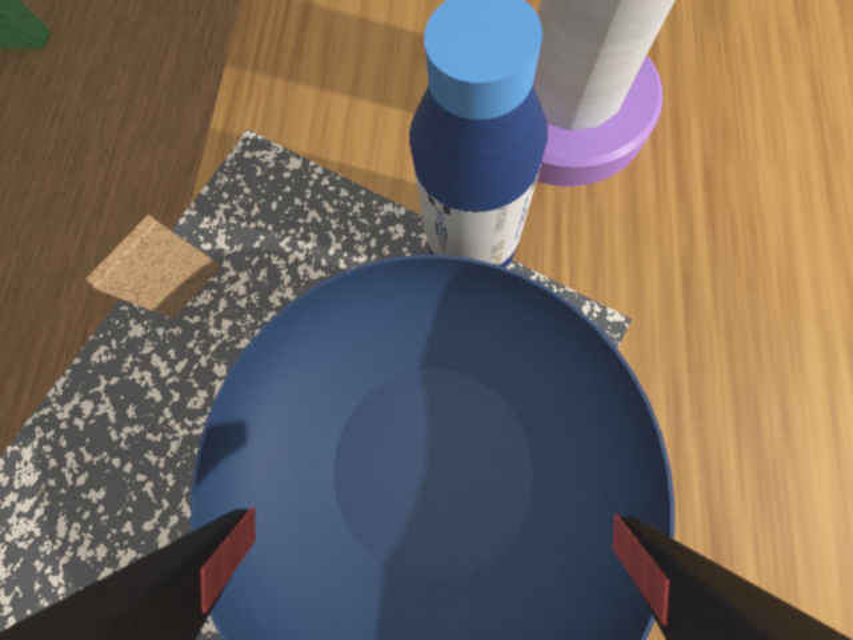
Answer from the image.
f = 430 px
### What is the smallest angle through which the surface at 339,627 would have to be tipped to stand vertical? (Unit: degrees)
50 degrees

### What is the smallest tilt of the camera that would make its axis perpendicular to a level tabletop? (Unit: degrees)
15 degrees

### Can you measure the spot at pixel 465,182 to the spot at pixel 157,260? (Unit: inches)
5.9 inches

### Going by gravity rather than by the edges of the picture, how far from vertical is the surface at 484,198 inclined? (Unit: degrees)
2 degrees

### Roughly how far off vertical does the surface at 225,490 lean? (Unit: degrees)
20 degrees

